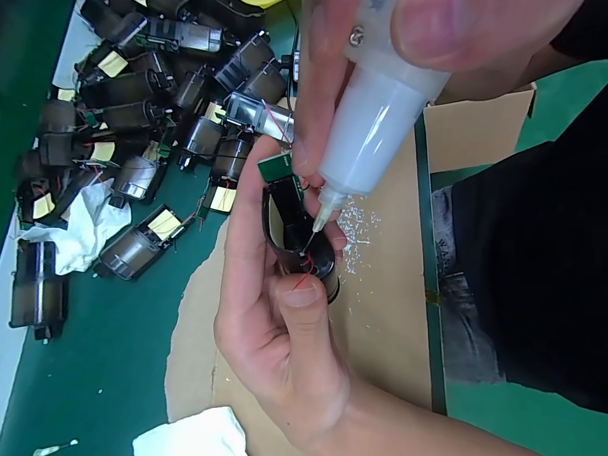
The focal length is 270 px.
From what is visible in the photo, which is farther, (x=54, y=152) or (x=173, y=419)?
(x=54, y=152)

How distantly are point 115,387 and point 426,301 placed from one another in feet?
1.006

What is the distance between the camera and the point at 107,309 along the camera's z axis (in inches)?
10.70

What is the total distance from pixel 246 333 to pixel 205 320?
0.163 metres

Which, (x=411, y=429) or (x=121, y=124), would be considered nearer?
(x=411, y=429)

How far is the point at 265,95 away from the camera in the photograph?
0.983 ft

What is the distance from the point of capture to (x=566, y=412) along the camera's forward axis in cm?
31.9

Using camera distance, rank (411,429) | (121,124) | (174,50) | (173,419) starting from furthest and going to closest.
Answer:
1. (174,50)
2. (121,124)
3. (173,419)
4. (411,429)

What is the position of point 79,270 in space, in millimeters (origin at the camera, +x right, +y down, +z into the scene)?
(-222, 42, 269)

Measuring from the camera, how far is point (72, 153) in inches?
10.53

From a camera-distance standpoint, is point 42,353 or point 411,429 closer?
point 411,429

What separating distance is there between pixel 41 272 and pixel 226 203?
0.177 metres

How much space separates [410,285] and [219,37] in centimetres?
33.8

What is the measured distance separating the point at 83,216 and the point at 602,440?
58.4 cm

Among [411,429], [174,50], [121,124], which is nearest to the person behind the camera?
[411,429]

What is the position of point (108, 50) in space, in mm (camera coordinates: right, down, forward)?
(-213, -194, 297)

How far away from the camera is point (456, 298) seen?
1.147 ft

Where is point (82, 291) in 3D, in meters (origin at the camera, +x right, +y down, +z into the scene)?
(-0.221, 0.064, 0.271)

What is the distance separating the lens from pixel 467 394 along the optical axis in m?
0.360

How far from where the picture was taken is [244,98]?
28.4 centimetres

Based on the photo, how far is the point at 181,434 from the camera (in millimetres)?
228

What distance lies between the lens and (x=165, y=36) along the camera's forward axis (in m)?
0.285
